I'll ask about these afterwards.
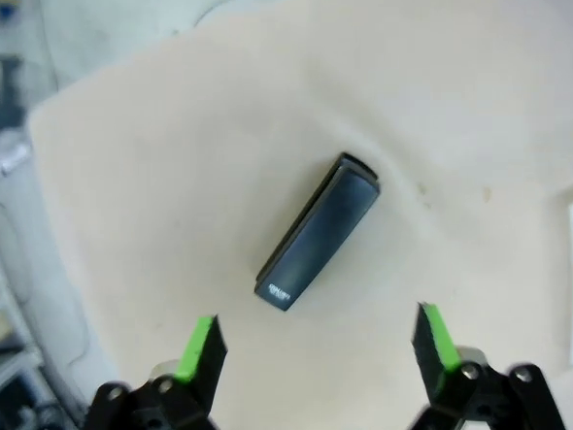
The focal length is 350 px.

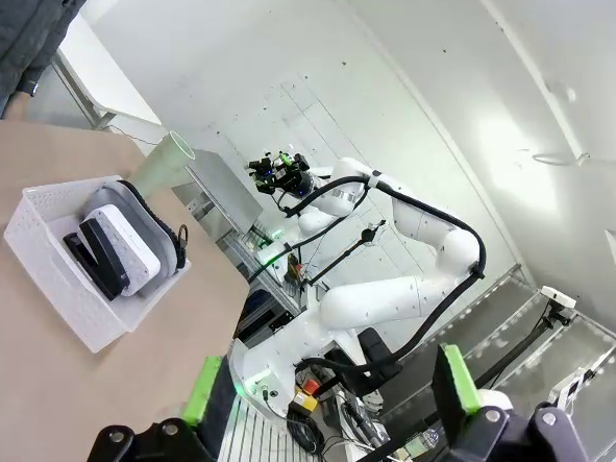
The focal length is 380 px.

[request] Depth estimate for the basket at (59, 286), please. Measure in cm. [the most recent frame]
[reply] 36.8 cm.
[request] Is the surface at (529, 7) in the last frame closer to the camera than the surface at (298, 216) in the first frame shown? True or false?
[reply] False.
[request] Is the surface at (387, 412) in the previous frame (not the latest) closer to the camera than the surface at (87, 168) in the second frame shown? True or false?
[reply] True.
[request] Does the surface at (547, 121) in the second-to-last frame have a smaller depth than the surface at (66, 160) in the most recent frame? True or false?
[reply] True.
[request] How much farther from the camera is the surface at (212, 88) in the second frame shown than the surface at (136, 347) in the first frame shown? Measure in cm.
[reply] 333.0 cm.
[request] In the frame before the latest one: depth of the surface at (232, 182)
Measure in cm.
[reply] 26.3 cm.
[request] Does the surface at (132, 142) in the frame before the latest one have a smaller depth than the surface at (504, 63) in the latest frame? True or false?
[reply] True.
